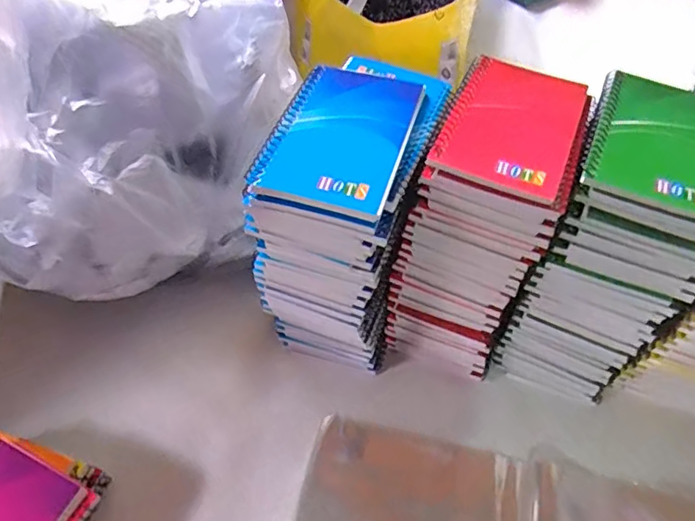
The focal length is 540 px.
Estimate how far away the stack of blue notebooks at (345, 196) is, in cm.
44.1
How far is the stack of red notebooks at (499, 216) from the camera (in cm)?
44.4
